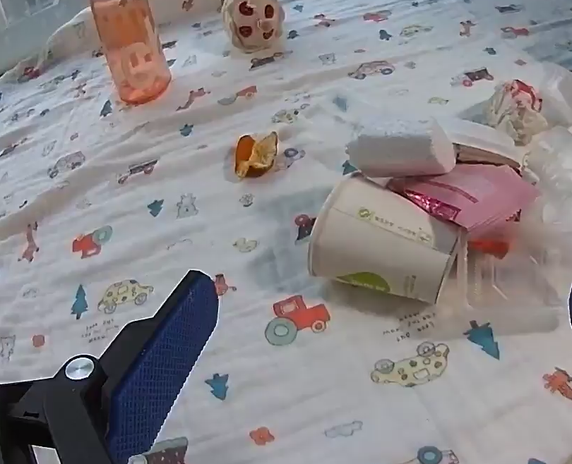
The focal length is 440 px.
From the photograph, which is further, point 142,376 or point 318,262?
point 318,262

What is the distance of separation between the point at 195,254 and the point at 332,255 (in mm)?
127

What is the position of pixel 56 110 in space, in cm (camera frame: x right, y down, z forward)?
(-33.1, -14.7, 53.3)

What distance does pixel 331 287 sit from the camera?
0.30 meters

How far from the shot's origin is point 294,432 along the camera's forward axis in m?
0.24

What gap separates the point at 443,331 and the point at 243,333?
0.13 m

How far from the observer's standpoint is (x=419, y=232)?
0.823 feet

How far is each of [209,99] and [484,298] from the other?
0.37 m

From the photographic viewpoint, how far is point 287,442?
24.0 centimetres

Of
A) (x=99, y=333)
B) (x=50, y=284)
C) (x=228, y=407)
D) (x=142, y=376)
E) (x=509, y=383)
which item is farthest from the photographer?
(x=50, y=284)

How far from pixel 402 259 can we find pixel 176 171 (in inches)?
9.75

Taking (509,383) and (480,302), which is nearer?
(509,383)

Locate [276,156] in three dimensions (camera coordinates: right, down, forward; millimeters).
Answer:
(-9, -69, 401)

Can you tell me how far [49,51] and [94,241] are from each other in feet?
1.47

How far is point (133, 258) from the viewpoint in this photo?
1.160ft

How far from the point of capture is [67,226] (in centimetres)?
39.1

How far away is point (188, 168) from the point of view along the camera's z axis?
41.1 cm

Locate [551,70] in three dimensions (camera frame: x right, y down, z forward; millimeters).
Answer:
(305, -183, 412)

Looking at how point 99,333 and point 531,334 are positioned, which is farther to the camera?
point 99,333

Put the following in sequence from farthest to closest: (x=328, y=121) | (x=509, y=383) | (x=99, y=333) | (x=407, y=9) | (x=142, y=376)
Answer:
(x=407, y=9) > (x=328, y=121) > (x=99, y=333) > (x=509, y=383) > (x=142, y=376)

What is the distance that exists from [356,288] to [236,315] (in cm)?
8.6

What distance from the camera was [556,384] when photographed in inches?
8.48

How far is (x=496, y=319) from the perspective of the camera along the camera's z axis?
0.26 meters
